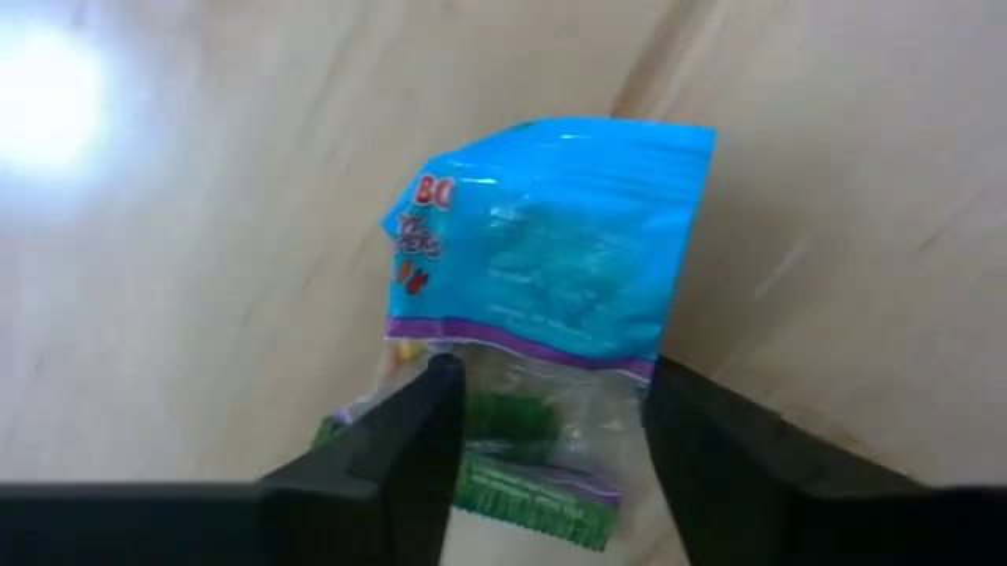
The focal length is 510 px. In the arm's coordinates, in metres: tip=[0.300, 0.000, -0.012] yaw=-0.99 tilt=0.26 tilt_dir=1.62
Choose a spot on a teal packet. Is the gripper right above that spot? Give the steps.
Teal packet: pixel (545, 299)
Where the gripper would land: (555, 376)
Error right in the picture ≈ 0.001 m
Error up in the picture ≈ 0.021 m
Picture right, in the arm's axes = (cos(yaw), sin(yaw)) = (cos(-0.99), sin(-0.99)) = (0.549, -0.836)
Picture up, in the arm's axes = (-sin(yaw), cos(yaw)) = (0.836, 0.549)
Move = error right · picture right + error up · picture up = 0.001 · (0.549, -0.836) + 0.021 · (0.836, 0.549) = (0.018, 0.011) m
Target = tip + move = (0.300, 0.000) + (0.018, 0.011) = (0.318, 0.011) m
Length of the move = √(0.018² + 0.011²) = 0.021 m
Lined up (within 0.02 m)? 0.021 ≥ 0.02, so no
